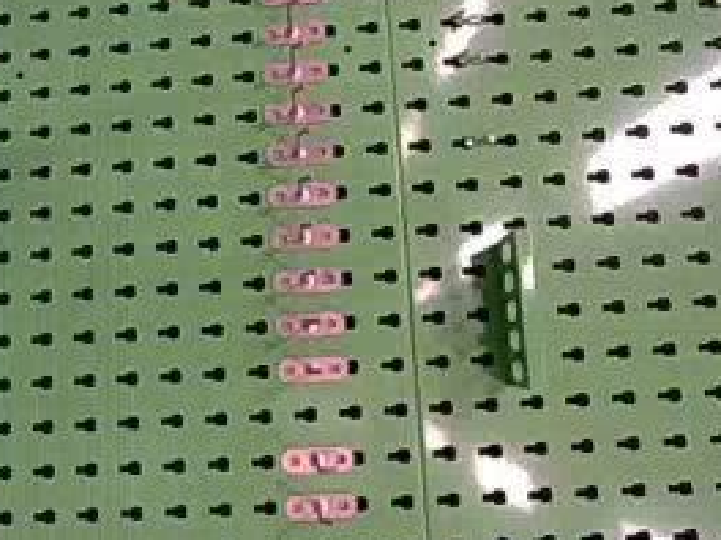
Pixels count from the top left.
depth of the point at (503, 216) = 699 millimeters
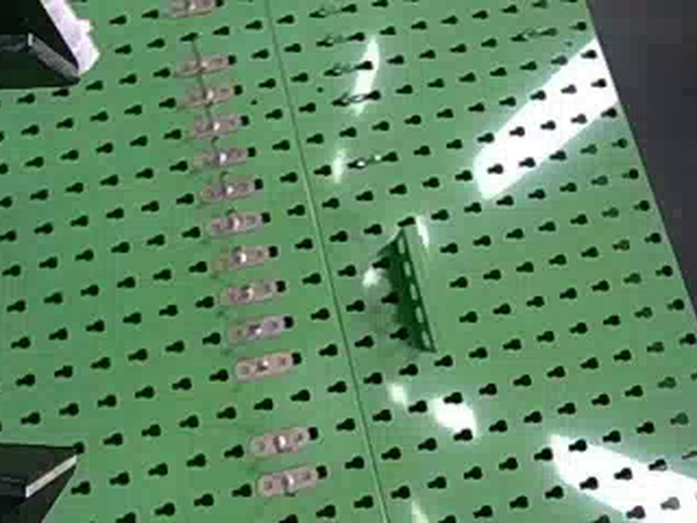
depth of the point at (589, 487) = 664 millimeters
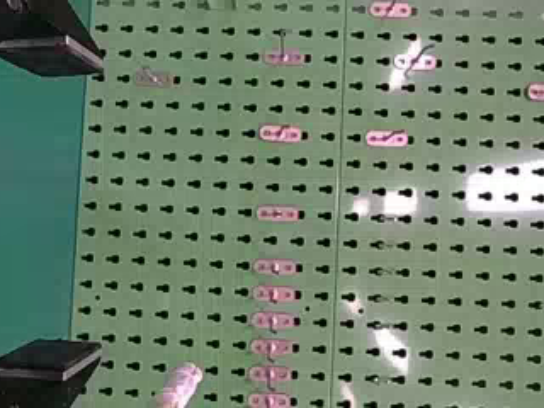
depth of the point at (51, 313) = 645 millimeters
